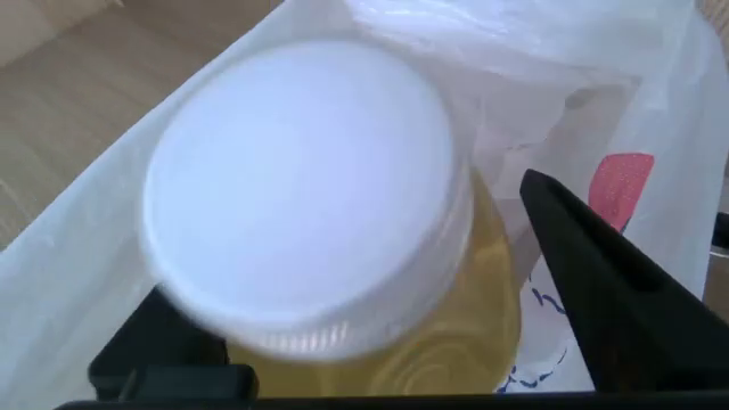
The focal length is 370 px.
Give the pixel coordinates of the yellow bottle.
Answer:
(342, 228)

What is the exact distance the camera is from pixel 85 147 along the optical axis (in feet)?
1.005

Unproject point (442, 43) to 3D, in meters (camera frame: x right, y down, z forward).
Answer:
(0.037, -0.075, 0.174)

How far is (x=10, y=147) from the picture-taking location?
31.6cm

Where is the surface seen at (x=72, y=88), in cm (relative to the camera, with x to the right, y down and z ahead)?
(-28.2, -11.2, 35.5)

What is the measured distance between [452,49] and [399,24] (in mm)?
28

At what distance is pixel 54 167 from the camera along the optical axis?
0.972ft

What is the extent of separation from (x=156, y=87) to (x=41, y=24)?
0.585 feet

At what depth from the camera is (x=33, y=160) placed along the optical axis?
30.4cm

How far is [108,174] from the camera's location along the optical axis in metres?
0.130

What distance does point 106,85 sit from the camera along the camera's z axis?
35.1 centimetres

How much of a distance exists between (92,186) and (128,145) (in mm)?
18

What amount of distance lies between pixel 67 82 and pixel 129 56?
0.204ft

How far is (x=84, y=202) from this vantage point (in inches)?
4.97

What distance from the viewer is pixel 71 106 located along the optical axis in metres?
0.340
